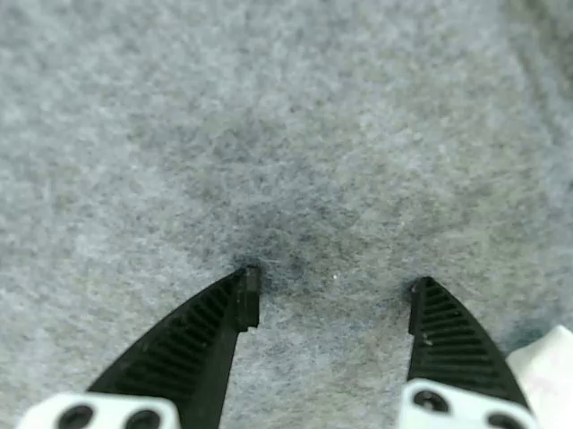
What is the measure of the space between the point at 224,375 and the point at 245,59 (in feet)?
0.27

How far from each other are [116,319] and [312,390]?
3.20 inches

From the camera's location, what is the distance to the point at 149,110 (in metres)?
0.11

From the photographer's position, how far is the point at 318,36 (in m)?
0.10

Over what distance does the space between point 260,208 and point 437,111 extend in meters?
0.06

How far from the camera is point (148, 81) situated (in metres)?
0.11

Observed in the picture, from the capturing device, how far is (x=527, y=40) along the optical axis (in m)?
0.10

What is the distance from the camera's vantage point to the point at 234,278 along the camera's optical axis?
0.385 ft

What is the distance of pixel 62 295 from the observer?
0.14 metres

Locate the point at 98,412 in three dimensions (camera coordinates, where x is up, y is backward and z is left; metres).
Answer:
(-0.035, -0.071, 0.031)

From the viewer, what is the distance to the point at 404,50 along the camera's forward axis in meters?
0.11

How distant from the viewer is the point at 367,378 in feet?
0.53

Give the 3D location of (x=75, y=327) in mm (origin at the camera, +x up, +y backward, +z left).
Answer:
(-43, -151, 74)

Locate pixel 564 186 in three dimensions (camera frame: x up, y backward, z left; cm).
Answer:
(0.7, -12.2, -8.6)

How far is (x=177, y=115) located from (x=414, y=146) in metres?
0.07

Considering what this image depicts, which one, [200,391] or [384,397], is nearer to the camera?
[200,391]

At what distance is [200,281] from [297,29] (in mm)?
85

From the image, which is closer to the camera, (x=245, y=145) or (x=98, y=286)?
(x=245, y=145)

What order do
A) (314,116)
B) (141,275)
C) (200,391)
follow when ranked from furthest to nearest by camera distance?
1. (141,275)
2. (314,116)
3. (200,391)

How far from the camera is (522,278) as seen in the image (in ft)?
0.45

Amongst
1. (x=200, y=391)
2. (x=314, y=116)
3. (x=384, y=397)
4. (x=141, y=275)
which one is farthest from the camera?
(x=384, y=397)

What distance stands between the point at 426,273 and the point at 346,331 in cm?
3.6
